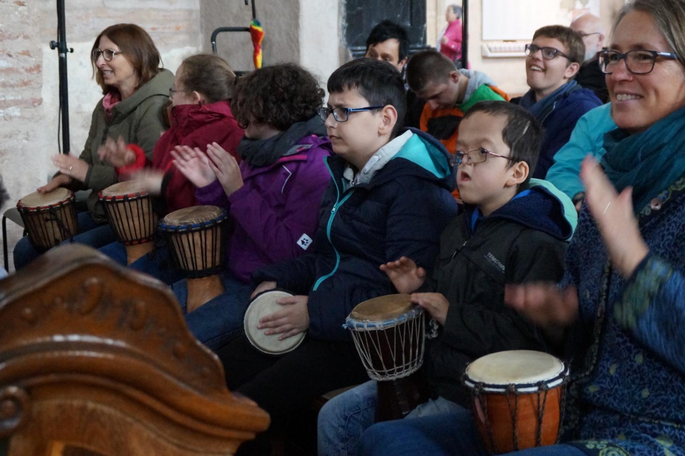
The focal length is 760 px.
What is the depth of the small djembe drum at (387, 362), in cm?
231.2
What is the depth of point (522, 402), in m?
1.750
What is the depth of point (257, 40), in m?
5.406
